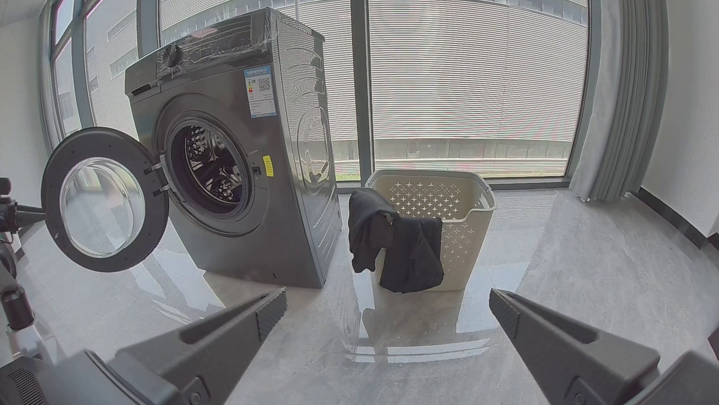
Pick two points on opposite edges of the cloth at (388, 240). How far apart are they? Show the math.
Real size ≈ 24.5 cm
Opposite edges: (348, 240), (440, 240)
Size in the image = 440 − 348 = 92 px
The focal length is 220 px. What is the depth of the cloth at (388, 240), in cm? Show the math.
Distance = focal length × real size ÷ size in the image = 220 × 24.5 ÷ 92 = 58.6 cm
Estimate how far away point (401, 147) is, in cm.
135.0
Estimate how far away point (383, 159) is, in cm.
136.1
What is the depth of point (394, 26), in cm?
101.5
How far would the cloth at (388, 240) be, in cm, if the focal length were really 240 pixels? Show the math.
Distance = focal length × real size ÷ size in the image = 240 × 24.5 ÷ 92 = 63.9 cm
